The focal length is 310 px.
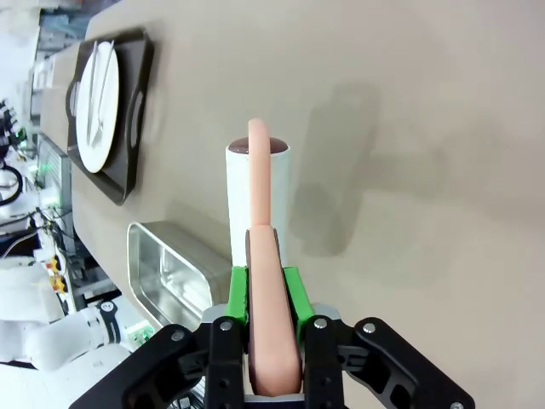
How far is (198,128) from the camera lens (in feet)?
1.149

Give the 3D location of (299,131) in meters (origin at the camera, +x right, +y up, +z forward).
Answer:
(0.022, 0.068, 0.267)

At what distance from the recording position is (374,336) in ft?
0.330

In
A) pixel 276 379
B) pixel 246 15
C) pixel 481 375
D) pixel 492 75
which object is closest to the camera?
pixel 276 379

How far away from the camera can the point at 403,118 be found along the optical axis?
209mm

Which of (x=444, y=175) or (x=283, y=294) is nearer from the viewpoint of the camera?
(x=283, y=294)

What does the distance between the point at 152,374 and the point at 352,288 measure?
0.204 meters

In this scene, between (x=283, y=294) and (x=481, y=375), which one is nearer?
(x=283, y=294)

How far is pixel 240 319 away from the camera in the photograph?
111 mm

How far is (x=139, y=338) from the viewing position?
0.761m

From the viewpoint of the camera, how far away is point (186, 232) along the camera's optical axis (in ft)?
1.289

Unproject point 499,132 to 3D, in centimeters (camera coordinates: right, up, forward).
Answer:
(15.3, 5.2, 16.7)

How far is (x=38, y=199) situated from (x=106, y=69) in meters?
1.366

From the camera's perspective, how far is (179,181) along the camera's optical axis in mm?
388

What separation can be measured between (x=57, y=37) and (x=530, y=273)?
3.783 meters

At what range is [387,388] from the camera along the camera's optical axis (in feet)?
0.293

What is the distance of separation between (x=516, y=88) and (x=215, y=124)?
0.291 meters

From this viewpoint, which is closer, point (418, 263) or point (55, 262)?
point (418, 263)

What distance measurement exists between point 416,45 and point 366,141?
87mm

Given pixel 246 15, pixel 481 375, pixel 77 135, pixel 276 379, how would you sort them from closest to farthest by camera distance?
pixel 276 379 < pixel 481 375 < pixel 246 15 < pixel 77 135

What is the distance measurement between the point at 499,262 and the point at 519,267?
1.7 cm

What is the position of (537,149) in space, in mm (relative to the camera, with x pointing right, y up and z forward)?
(176, 40, 150)

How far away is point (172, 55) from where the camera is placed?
0.368 m
